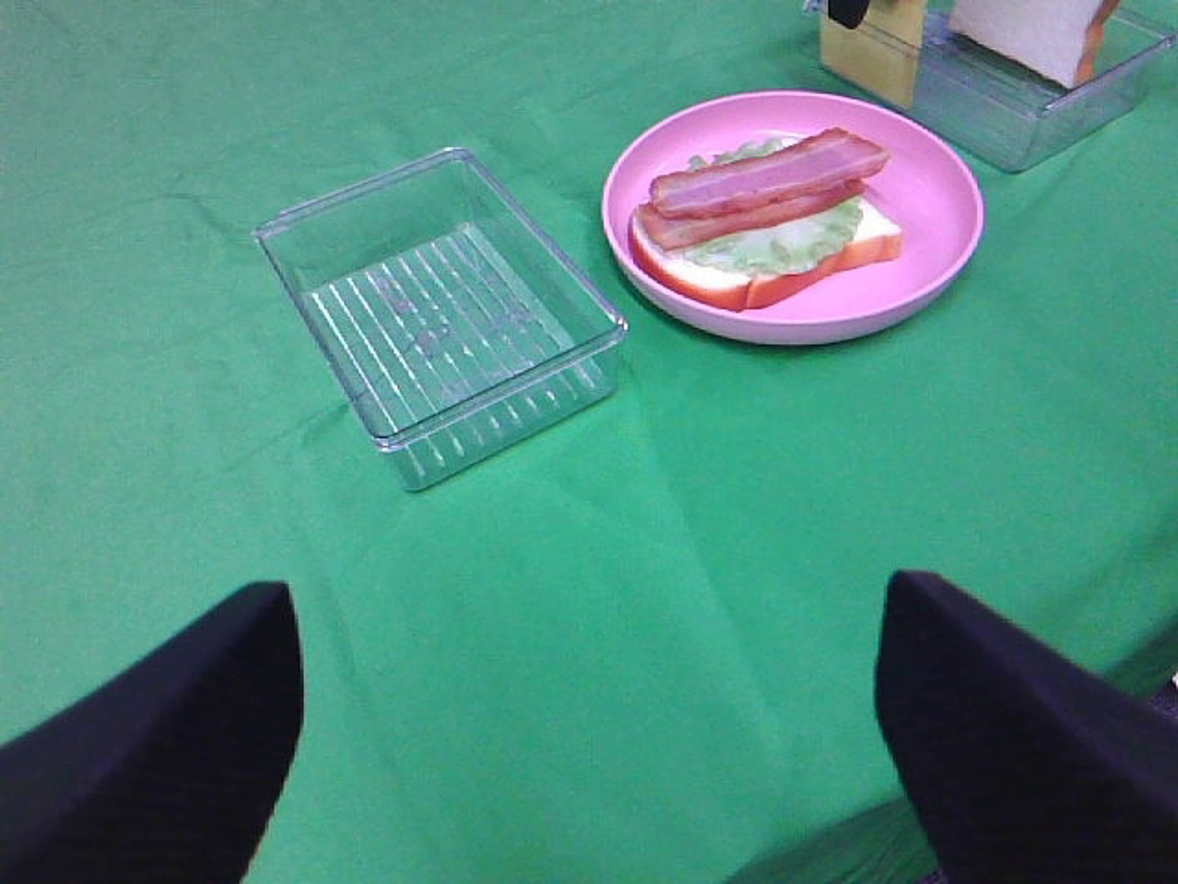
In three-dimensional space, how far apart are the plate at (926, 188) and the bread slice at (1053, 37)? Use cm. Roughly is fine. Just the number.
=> 17
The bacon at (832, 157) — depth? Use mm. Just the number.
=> 528
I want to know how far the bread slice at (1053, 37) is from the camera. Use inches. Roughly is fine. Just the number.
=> 24
